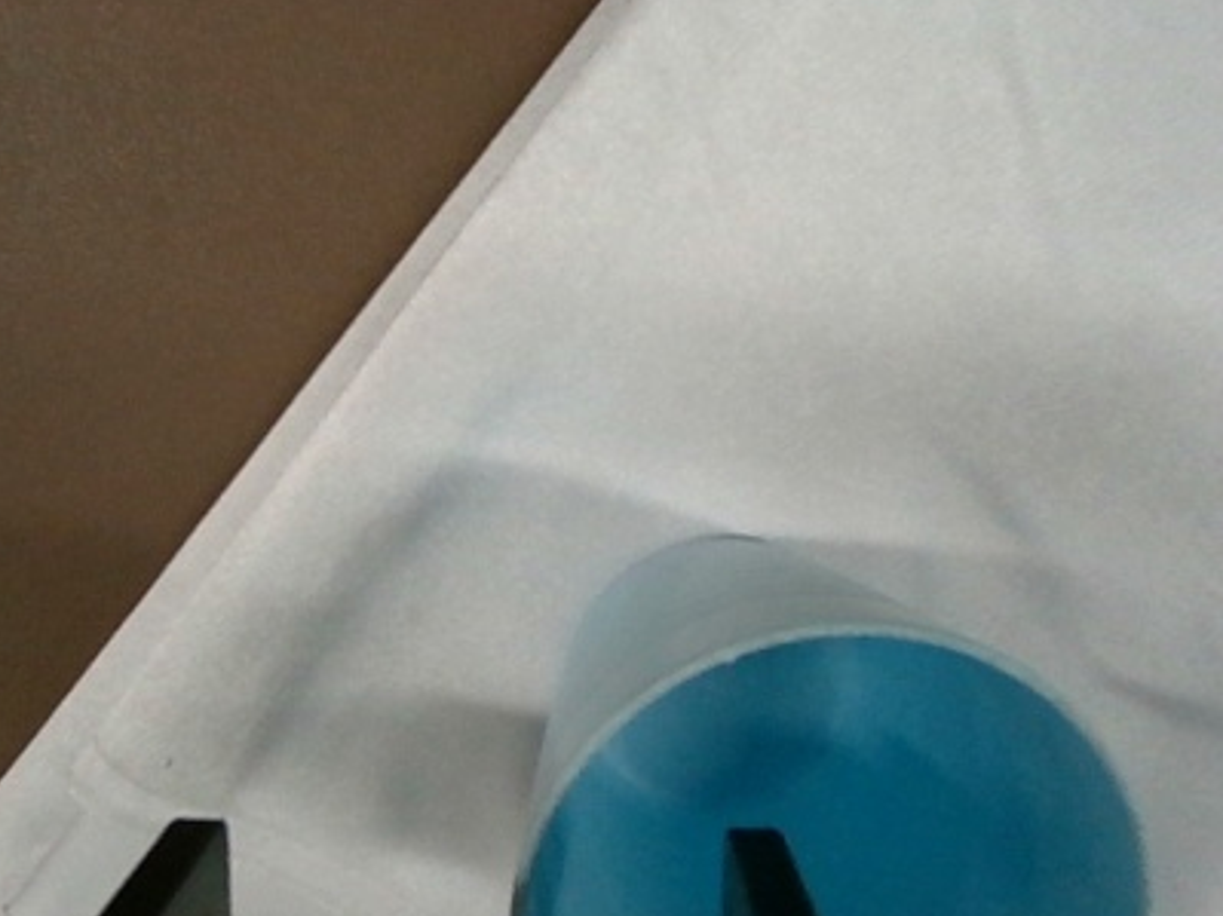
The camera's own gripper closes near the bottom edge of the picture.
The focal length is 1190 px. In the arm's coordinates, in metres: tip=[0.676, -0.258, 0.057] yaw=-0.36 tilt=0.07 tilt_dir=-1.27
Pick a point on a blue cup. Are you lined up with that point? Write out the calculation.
Blue cup: at (908, 782)
Going straight down, the gripper lands at: (480, 749)
Gap right in the image ~ 0.072 m
Gap up in the image ~ 0.002 m
Image right, in the arm's axes = (cos(yaw), sin(yaw)) = (cos(-0.36), sin(-0.36)) = (0.936, -0.352)
Image up, in the arm's axes = (-sin(yaw), cos(yaw)) = (0.352, 0.936)
Move = gap right * image right + gap up * image up = 0.072 * (0.936, -0.352) + 0.002 * (0.352, 0.936) = (0.068, -0.023) m
Target = tip + move = (0.676, -0.258) + (0.068, -0.023) = (0.744, -0.281) m
Distance to move = sqrt(0.068**2 + (-0.023)**2) = 0.072 m
Lined up (within 0.02 m)? 0.072 >= 0.02, so no
